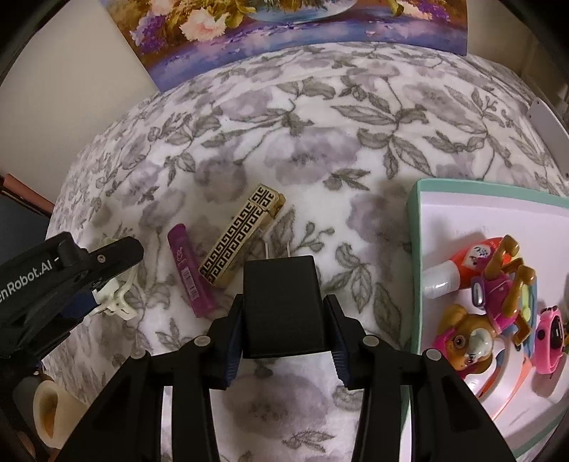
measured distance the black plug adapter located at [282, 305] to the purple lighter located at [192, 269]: 9 cm
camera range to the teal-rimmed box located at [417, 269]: 10 cm
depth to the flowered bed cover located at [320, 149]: 17 cm
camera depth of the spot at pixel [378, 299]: 13 cm
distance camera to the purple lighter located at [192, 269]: 16 cm
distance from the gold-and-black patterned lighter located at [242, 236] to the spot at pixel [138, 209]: 16 cm
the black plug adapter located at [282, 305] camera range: 10 cm
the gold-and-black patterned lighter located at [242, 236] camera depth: 15 cm
